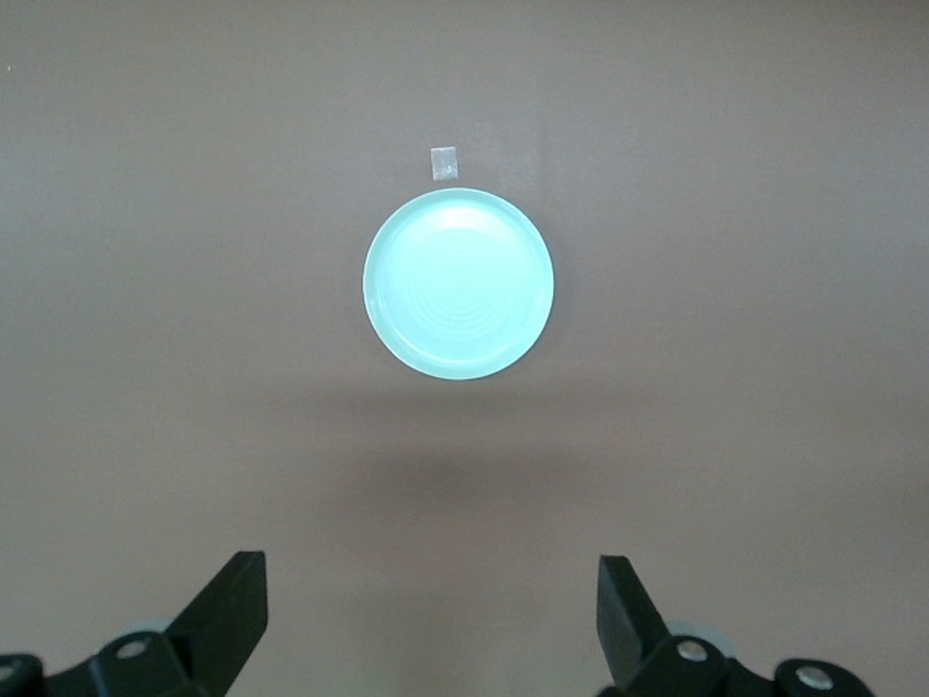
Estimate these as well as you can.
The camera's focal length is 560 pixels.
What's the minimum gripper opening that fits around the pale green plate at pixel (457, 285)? 0.186m.
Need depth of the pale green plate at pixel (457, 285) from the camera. 0.559m.
